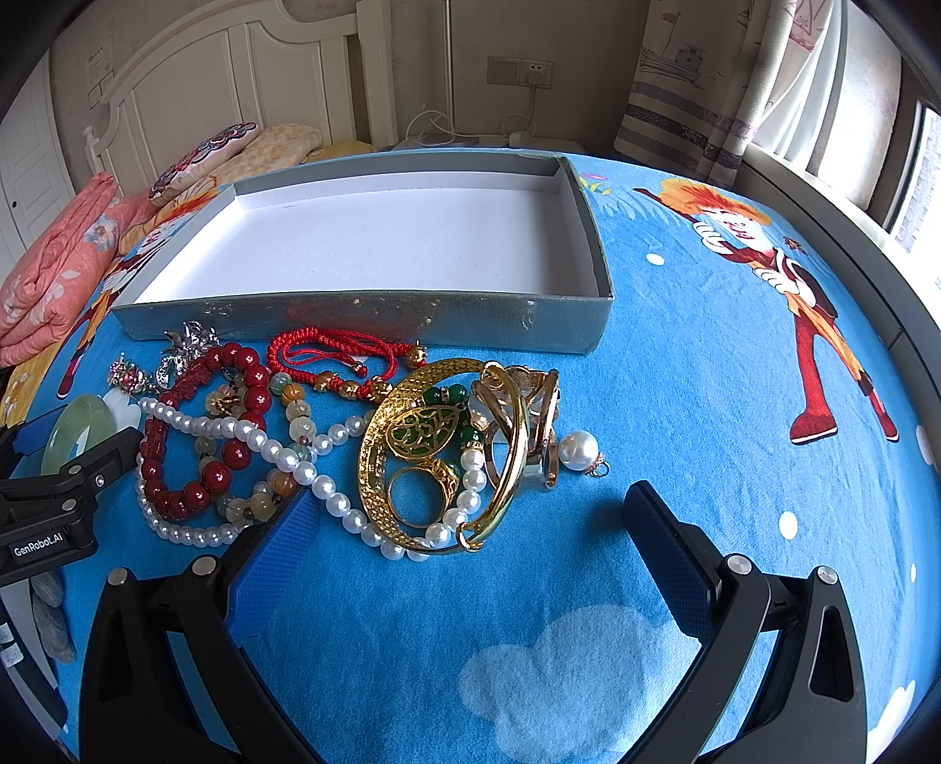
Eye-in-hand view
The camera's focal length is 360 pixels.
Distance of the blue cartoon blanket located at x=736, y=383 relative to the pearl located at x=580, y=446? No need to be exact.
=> approximately 98 millimeters
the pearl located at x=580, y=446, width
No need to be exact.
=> approximately 14 millimeters
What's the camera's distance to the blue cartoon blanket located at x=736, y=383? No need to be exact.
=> approximately 141 millimeters
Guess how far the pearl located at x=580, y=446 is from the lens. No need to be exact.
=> approximately 114 millimeters
